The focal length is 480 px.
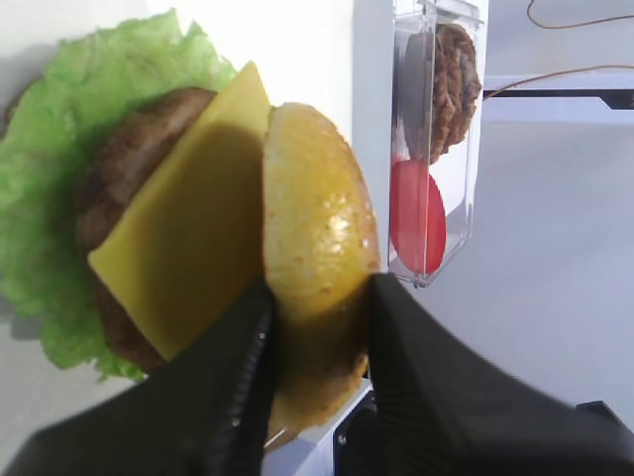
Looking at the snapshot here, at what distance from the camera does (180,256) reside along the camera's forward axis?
0.135m

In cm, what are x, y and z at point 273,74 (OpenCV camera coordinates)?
(-2.2, -6.9, 23.9)

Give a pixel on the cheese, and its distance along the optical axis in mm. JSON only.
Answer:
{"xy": [189, 248], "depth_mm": 138}

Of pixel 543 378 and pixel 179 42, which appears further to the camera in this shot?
pixel 543 378

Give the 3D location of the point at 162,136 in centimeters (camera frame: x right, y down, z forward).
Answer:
(-4.2, -2.1, 13.2)

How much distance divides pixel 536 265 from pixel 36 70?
1663 millimetres

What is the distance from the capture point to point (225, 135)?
14.8 cm

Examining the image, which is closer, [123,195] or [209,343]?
[209,343]

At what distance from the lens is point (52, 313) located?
0.434 ft

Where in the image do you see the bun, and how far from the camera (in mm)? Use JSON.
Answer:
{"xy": [317, 238], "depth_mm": 105}

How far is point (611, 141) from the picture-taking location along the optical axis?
4.648 feet

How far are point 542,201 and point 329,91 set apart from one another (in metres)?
1.434

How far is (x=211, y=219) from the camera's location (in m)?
0.145

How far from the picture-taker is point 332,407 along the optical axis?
0.117 metres

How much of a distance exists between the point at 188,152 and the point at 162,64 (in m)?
0.038

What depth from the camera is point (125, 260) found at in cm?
11.9

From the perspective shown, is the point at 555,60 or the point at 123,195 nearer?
the point at 123,195

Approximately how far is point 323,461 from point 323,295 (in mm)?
407

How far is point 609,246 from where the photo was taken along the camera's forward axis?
1483 mm
